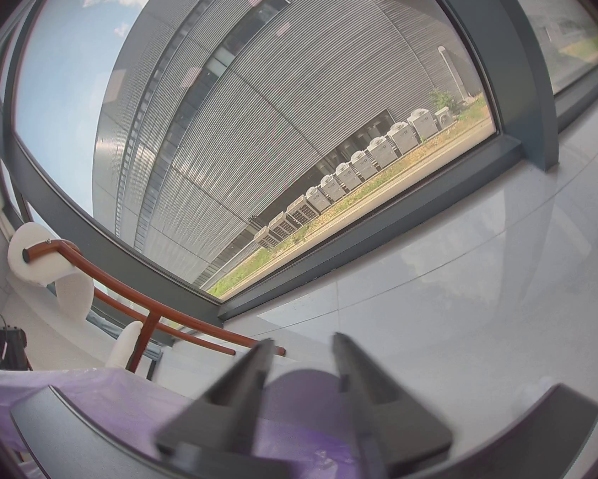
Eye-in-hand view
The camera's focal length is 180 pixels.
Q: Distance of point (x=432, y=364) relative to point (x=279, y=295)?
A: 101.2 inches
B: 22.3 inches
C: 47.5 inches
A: B: 22.3 inches
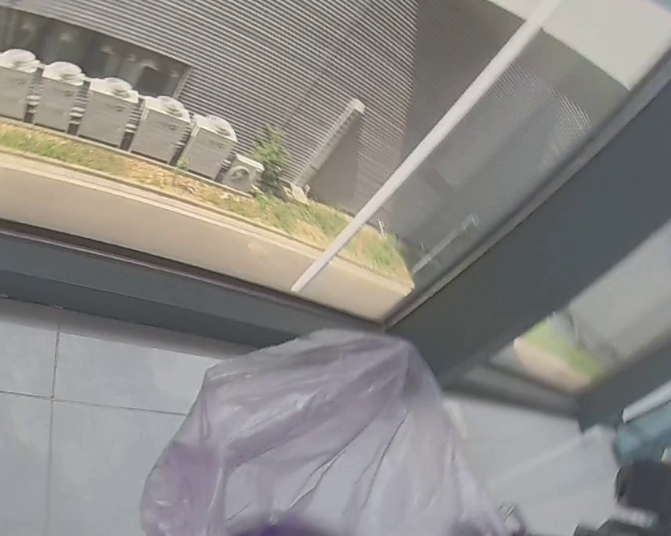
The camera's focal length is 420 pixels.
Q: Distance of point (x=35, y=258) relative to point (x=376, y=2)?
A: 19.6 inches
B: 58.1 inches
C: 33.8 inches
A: A: 19.6 inches
